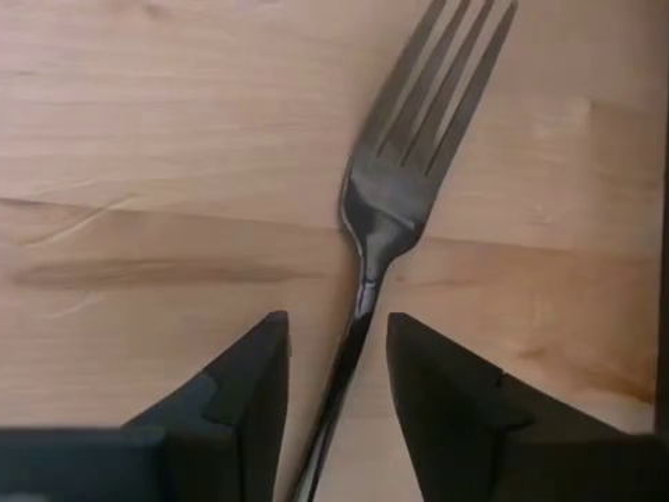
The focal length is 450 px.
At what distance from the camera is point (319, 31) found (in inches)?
4.45

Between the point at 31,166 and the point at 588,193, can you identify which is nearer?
the point at 31,166

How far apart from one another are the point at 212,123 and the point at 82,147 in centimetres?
2.9

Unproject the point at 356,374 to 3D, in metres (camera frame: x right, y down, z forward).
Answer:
(0.005, 0.032, 0.118)

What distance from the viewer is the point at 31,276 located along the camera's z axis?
92 mm

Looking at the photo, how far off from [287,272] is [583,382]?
0.099 metres

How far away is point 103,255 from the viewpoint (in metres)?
0.097

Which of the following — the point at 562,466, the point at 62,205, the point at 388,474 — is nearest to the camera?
the point at 562,466

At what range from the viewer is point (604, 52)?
143 mm

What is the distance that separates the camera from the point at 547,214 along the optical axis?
137 millimetres

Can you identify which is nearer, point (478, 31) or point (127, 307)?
point (127, 307)

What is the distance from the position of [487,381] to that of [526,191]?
0.082m

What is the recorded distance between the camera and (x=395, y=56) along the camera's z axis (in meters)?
0.120

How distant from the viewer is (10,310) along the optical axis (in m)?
0.091

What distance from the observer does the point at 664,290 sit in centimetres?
15.1

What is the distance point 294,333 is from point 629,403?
4.43 inches

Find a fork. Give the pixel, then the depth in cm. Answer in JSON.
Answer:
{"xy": [389, 209], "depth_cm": 11.7}

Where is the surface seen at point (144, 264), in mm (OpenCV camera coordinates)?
(-44, 3, 100)
